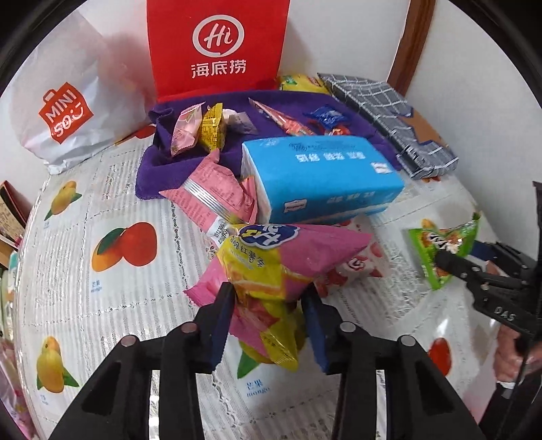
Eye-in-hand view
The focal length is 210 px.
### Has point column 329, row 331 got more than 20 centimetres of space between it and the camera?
no

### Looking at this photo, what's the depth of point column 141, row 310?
14.6 centimetres

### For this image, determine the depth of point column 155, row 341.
7.1 centimetres

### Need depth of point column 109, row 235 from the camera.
17.9 centimetres

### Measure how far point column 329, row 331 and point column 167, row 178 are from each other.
19.9 centimetres

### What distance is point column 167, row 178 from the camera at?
19.2 centimetres

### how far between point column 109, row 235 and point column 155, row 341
17.1 centimetres

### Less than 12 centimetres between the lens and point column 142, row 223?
no

